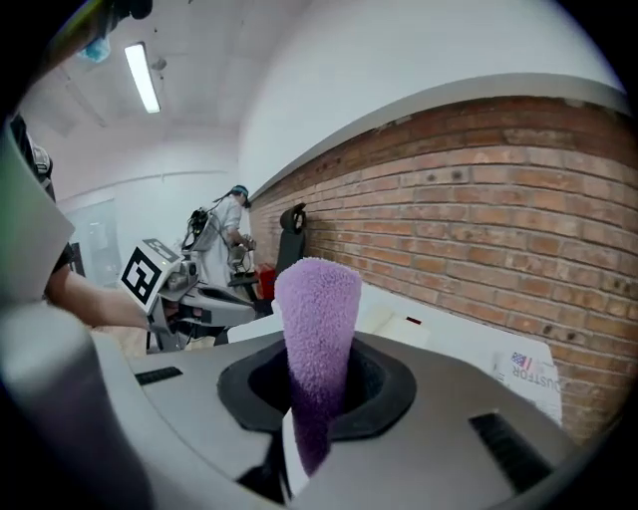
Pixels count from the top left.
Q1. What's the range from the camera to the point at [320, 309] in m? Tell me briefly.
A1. I'd estimate 0.06 m.

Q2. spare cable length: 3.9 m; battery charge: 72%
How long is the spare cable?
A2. The spare cable is 3.9 m long.

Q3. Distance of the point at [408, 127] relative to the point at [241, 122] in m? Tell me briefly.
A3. Close to 3.19 m.

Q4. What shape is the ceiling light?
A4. It is a long, narrow rectangle.

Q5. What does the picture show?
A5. A wide-angle view from a gripper shows a fuzzy purple object in front of a white table, with a brick wall to the right and a person wearing a backpack in the background.

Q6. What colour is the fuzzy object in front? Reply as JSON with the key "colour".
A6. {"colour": "purple"}

